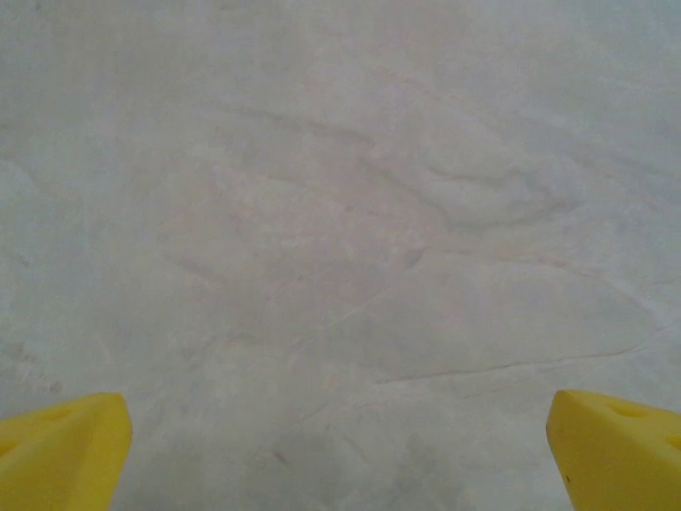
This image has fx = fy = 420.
### the depth at point [375, 456]? Use a full sentence.
Point [375, 456] sits 5.3 inches from the camera.

### Looking at this photo, what's the depth of point [243, 474]? Use a full sentence.
The range from the camera to point [243, 474] is 5.0 inches.

### Kindly provide the distance between point [152, 114] and point [328, 66]. Use a full sentence.
distance from point [152, 114] to point [328, 66] is roughly 3.5 inches

### hey which is further back, point [73, 383] or point [152, 114]
Use a full sentence.
Of point [73, 383] and point [152, 114], the more remote from the camera is point [152, 114].

